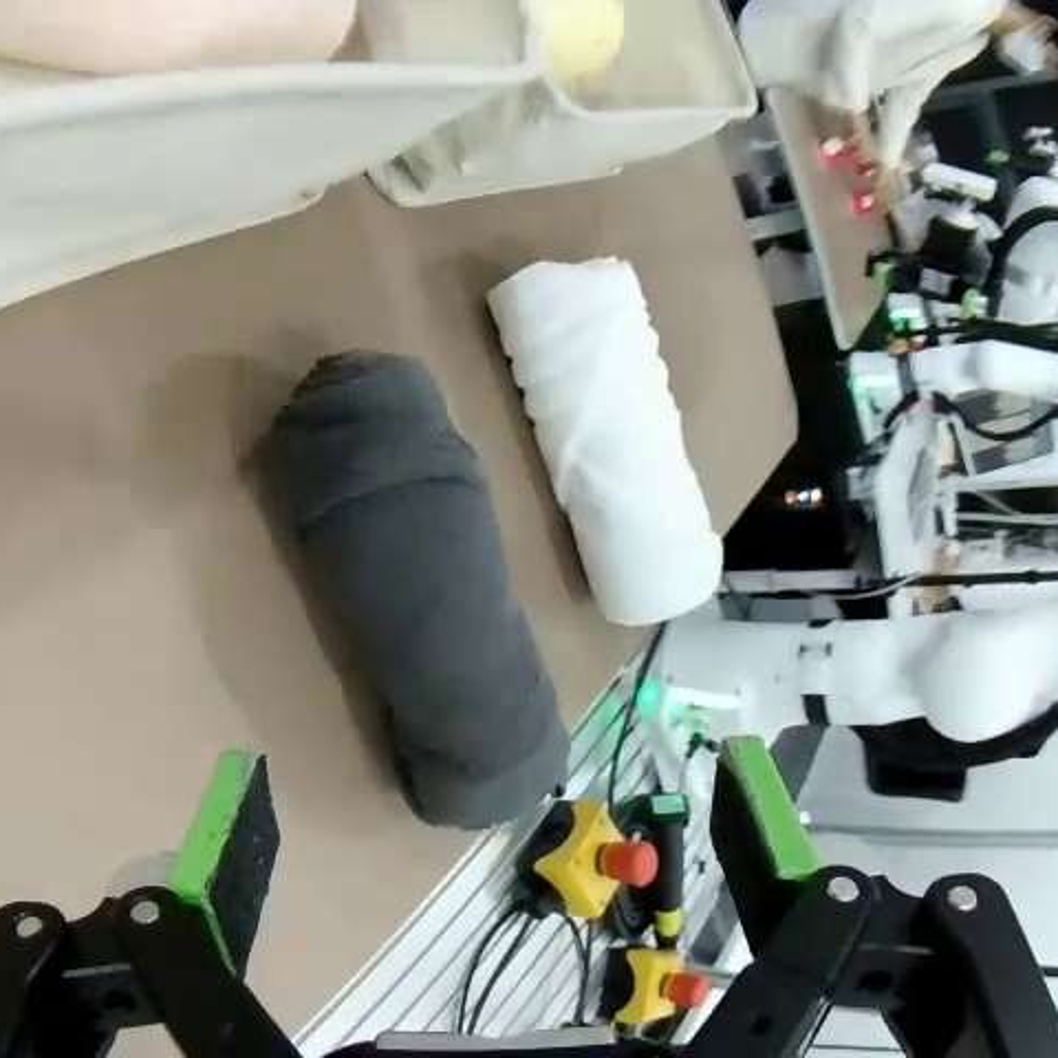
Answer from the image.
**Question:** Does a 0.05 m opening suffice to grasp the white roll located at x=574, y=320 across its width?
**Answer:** Nope

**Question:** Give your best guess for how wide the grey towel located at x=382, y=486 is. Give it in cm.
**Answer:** 6.8 cm

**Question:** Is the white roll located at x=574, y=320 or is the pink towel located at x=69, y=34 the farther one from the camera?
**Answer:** The white roll

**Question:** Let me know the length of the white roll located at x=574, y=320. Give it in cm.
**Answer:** 21.0 cm

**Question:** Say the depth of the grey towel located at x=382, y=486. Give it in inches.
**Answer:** 11.0 in

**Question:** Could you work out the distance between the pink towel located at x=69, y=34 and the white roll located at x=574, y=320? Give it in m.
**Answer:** 0.279 m

